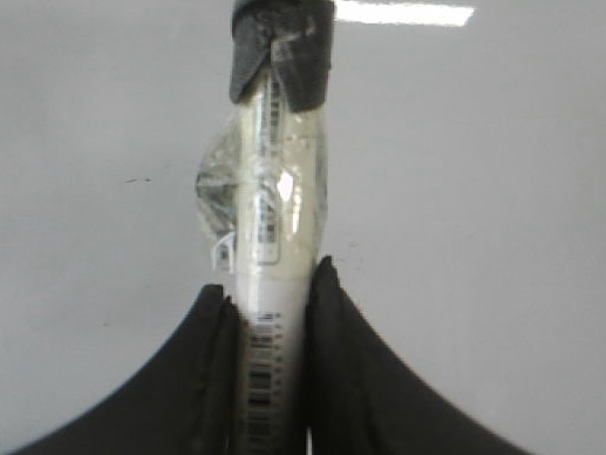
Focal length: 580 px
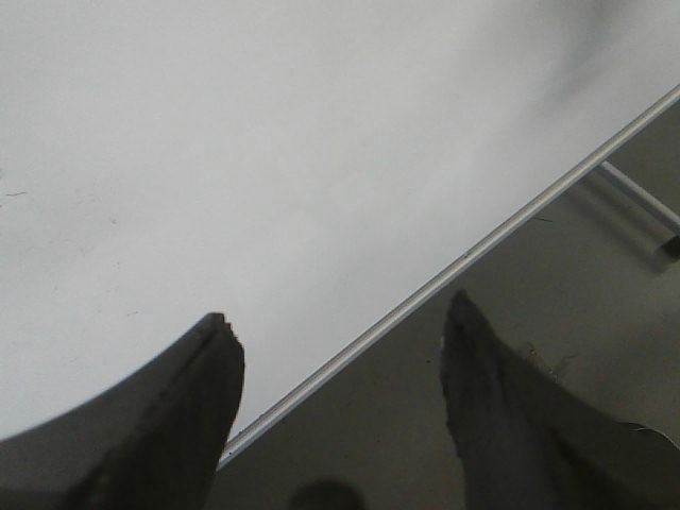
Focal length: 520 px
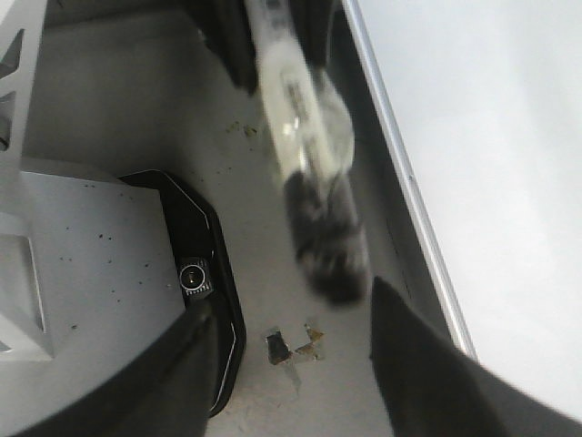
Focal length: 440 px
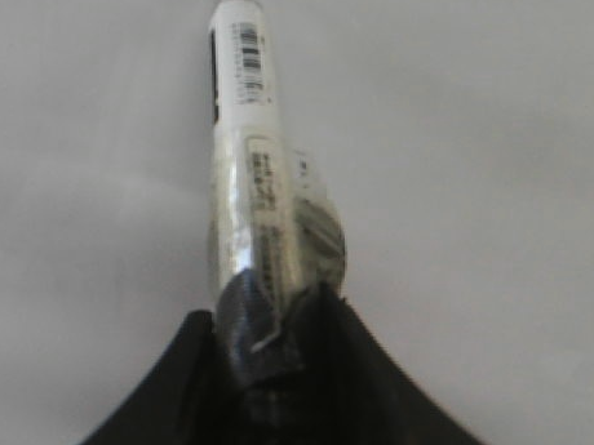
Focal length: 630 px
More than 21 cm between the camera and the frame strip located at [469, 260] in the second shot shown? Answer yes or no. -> Yes.
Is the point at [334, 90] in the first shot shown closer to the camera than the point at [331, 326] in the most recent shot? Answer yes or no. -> No.
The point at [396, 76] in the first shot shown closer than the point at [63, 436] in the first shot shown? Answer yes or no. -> No.
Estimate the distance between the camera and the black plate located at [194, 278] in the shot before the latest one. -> 80 cm.
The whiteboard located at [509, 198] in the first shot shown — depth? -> 24 cm.
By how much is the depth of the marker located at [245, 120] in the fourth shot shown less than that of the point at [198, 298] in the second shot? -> 26 cm.
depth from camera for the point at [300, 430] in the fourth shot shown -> 9 cm.
